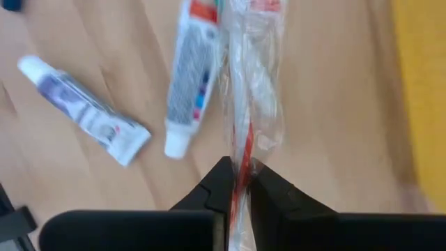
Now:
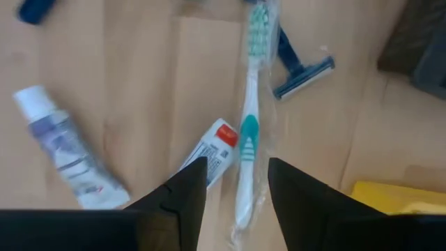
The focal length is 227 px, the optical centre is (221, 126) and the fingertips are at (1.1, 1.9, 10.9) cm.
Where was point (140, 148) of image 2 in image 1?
[140, 80]
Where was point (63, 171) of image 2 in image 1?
[80, 122]
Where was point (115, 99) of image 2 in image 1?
[100, 44]
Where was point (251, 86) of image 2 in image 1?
out of view
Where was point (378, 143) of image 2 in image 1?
out of view
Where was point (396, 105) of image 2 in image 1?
out of view
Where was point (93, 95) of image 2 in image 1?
[82, 50]
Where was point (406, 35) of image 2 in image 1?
out of view
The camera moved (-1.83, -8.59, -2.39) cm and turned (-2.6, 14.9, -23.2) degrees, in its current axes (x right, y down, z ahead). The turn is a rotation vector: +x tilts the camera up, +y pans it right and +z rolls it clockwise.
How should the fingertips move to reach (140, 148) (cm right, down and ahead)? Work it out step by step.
Match in image 1: (140, 80)
Lens distortion: small
With the camera's turn undone = (140, 80) rotated by (2.6, -14.9, 23.2) degrees = (97, 17)
Shift in y = 17 − 148 = -131 px
Pixels from centre = 17 − 126 = -109 px
Depth = (focal length × move down − pixels from centre × move ahead) ÷ shift = (227 × (-8.59) − (-109) × (-2.39)) ÷ (-131) = (-1949.93 − 260.51) ÷ (-131) = -2210.44 ÷ (-131) = 16.9 cm
Right of the camera = (x − centre x) × depth ÷ focal length = (140 − 221) × 16.9 ÷ 227 = -6.0 cm
Down from the camera = (y − centre y) × depth ÷ focal length = (148 − 126) × 16.9 ÷ 227 = 1.6 cm
Offset = (right, down, depth) − fingertips = (-6.0, 1.6, 16.9) − (1.1, 1.9, 10.9) = (-7.1, -0.3, 6.0) cm
Between the fingers? no
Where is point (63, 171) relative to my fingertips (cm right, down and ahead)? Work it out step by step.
Match in image 1: (80, 122)
Lens distortion: small
With the camera's turn undone = (80, 122) rotated by (2.6, -14.9, 23.2) degrees = (0, 27)
Shift in y = 27 − 171 = -144 px
Pixels from centre = 27 − 126 = -99 px
Depth = (focal length × move down − pixels from centre × move ahead) ÷ shift = (227 × (-8.59) − (-99) × (-2.39)) ÷ (-144) = (-1949.93 − 236.61) ÷ (-144) = -2186.54 ÷ (-144) = 15.2 cm
Right of the camera = (x − centre x) × depth ÷ focal length = (63 − 221) × 15.2 ÷ 227 = -10.6 cm
Down from the camera = (y − centre y) × depth ÷ focal length = (171 − 126) × 15.2 ÷ 227 = 3.0 cm
Offset = (right, down, depth) − fingertips = (-10.6, 3.0, 15.2) − (1.1, 1.9, 10.9) = (-11.7, 1.1, 4.3) cm
Between the fingers? no
